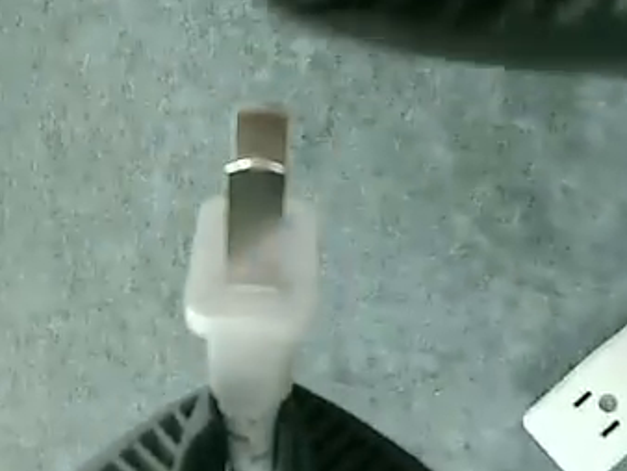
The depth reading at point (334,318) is 33.3 centimetres.
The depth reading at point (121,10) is 41.4 centimetres.
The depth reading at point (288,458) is 11.7 centimetres.
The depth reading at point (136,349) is 41.0 centimetres.
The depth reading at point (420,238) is 31.1 centimetres.
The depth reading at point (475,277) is 30.0 centimetres.
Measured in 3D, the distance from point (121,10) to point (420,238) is 20.1 centimetres.
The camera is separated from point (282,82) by 34.5 centimetres.
